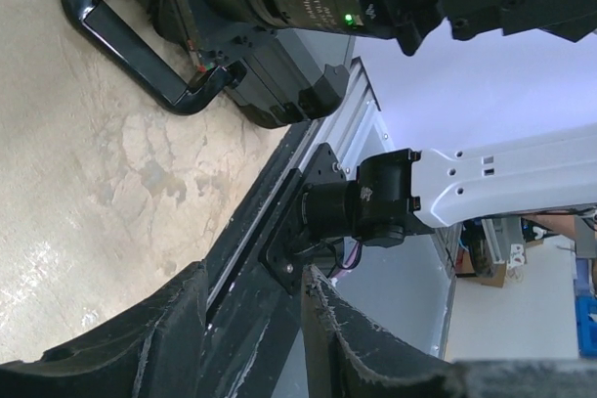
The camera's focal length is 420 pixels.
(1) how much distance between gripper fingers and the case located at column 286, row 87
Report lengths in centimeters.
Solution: 26.2 cm
